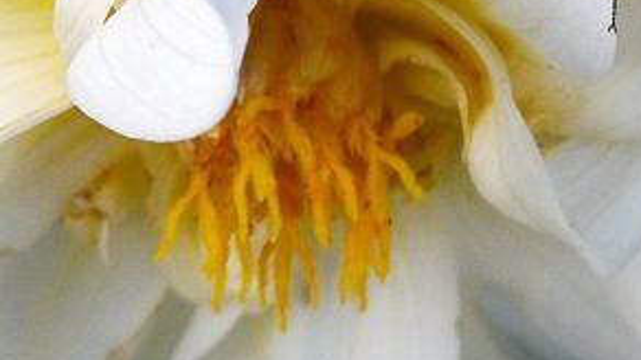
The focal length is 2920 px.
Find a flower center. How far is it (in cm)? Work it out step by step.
Position in the image: (299, 159)
Edges: (282, 321), (330, 1)
Apparent size = sqrt((330 - 282)^2 + (321 - 1)^2) = 324 px
Real size ≈ 1.5 cm
Depth = focal length * real size / apparent size = 2920 * 1.5 / 324 = 13.5 cm
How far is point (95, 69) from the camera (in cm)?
11.4
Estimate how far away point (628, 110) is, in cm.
13.1
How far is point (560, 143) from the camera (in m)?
0.134
